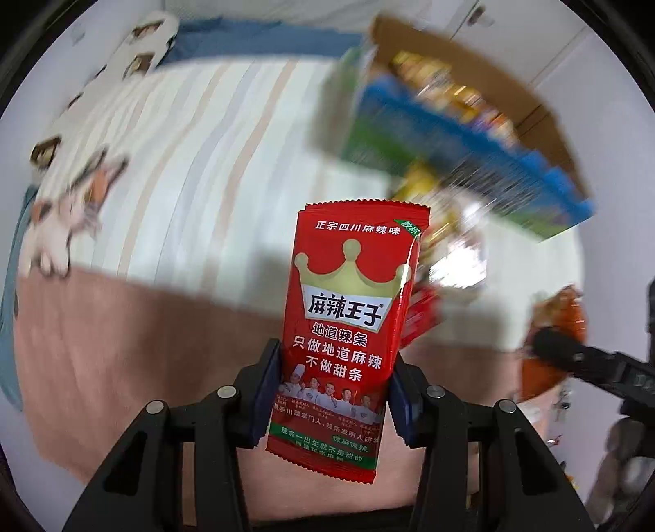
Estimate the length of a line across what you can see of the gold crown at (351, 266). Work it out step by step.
Real span ≈ 2.1 cm
Edges: (349, 294), (355, 239)
Span in pixels = √((355 - 349)² + (294 - 239)²) = 55 px
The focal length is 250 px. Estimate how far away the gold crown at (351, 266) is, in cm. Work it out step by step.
Distance from the camera = focal length · real span / span in pixels = 250 · 2.1 / 55 = 9.5 cm
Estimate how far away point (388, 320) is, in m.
0.09
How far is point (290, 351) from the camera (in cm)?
10.2
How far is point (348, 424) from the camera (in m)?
0.09
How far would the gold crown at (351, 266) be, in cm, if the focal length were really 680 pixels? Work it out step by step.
Distance from the camera = focal length · real span / span in pixels = 680 · 2.1 / 55 = 26.0 cm
